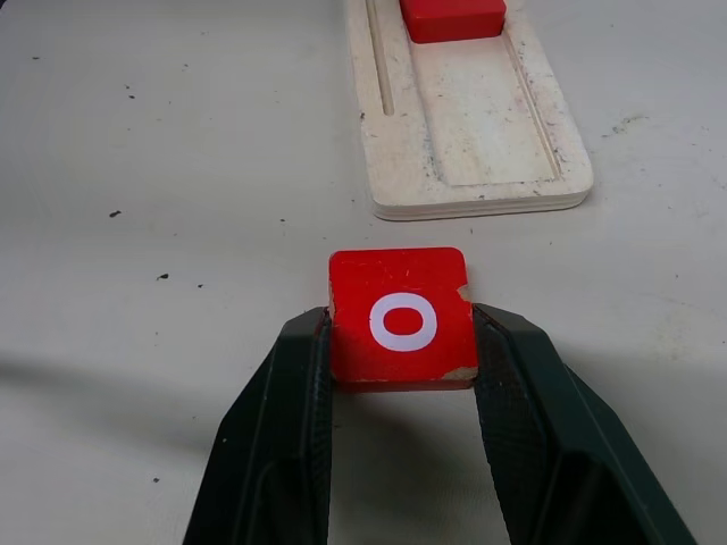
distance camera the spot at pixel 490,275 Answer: 4 inches
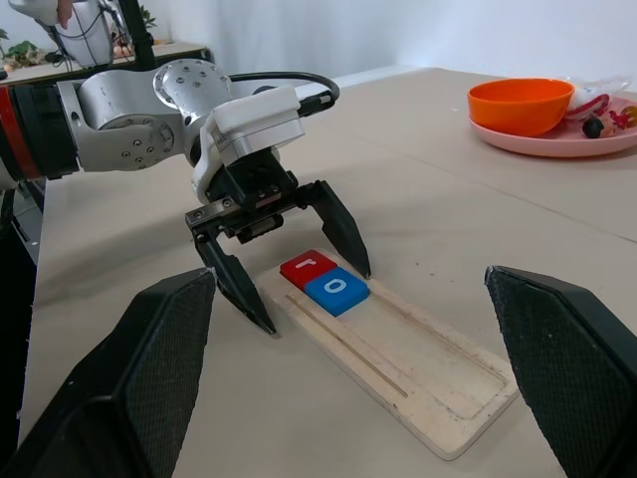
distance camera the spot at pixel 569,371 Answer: 3 inches
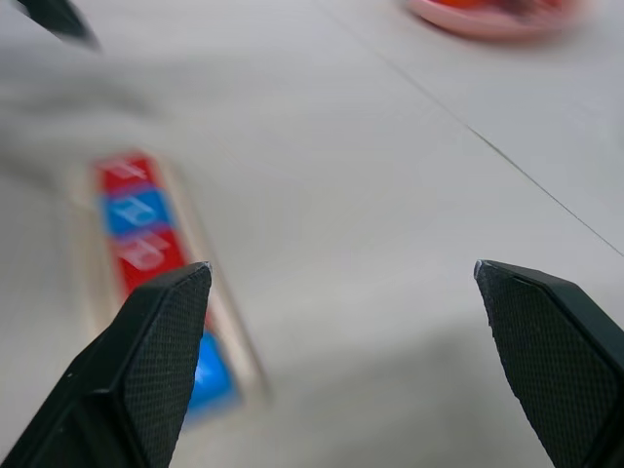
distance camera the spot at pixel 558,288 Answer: 3 inches
